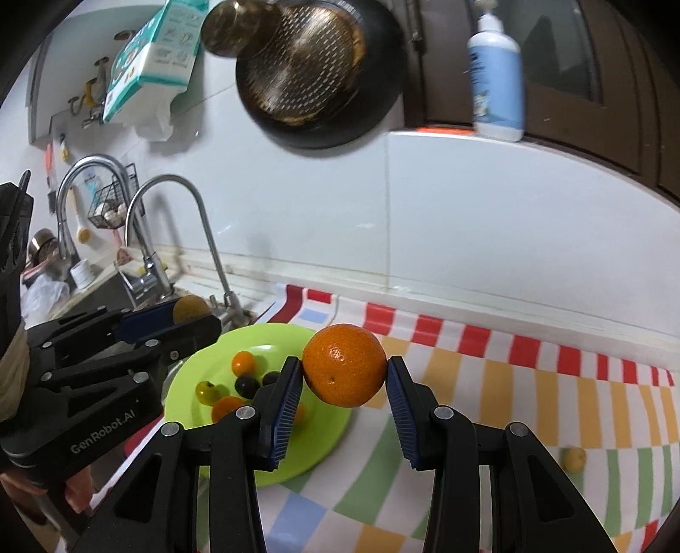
### Is the separation between point <508, 263> and the camera under 10 cm? Return a boolean.
False

### What distance is point <419, 426> from the camera at in cm? Answer in a sentence.
In this image, the depth of point <419, 426> is roughly 7.0 cm.

### What is the distance between point <510, 191> and point <193, 173>, measured point to point in cm? Answer in a sentence.
In the real scene, point <510, 191> and point <193, 173> are separated by 50.8 cm, point to point.

